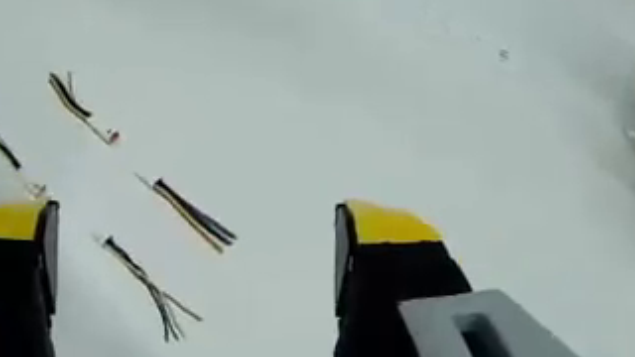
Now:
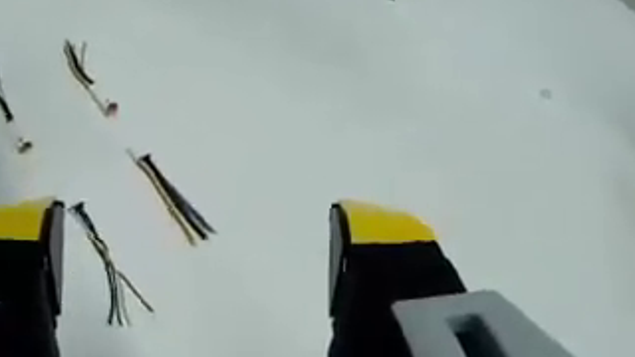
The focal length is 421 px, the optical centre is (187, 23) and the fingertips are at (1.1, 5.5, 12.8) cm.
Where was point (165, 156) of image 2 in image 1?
[176, 177]
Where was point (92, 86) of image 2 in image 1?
[89, 118]
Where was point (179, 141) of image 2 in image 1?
[182, 156]
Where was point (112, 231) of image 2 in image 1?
[144, 255]
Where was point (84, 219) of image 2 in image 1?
[116, 250]
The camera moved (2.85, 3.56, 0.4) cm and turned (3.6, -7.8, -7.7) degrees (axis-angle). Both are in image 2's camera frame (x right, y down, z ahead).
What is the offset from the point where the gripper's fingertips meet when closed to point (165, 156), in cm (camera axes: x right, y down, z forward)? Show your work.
Match in image 1: (176, 177)
Lens distortion: small
Corrected for the turn = (176, 177) rotated by (-3.6, 7.8, 7.7) degrees = (211, 209)
Parallax in y = 209 - 156 = 53 px
Pixels from centre = 209 - 23 = 186 px
Depth = (focal length * move down - pixels from centre * move ahead) / parallax = (421 * 3.56 - 186 * 0.4) / 53 = (1498.76 - 74.4) / 53 = 1424.36 / 53 = 26.9 cm
Right of the camera ~ -1.5 cm
Down from the camera ~ 8.9 cm
Offset = (right, down, depth) - fingertips = (-1.5, 8.9, 26.9) - (1.1, 5.5, 12.8) = (-2.6, 3.4, 14.1) cm
Between the fingers? no
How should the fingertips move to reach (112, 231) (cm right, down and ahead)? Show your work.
Match in image 1: (144, 255)
Lens distortion: noticeable, but triangulation still works here
Corrected for the turn = (144, 255) rotated by (-3.6, 7.8, 7.7) degrees = (167, 284)
Parallax in x = 167 - 112 = 55 px
Pixels from centre = 167 - 187 = -20 px
Depth = (focal length * move right - pixels from centre * move ahead) / parallax = (421 * 2.85 - (-20) * 0.4) / 55 = (1199.85 - (-8)) / 55 = 1207.85 / 55 = 22.0 cm
Right of the camera ~ -4.4 cm
Down from the camera ~ 12.0 cm
Offset = (right, down, depth) - fingertips = (-4.4, 12.0, 22.0) - (1.1, 5.5, 12.8) = (-5.5, 6.5, 9.2) cm
Between the fingers? no
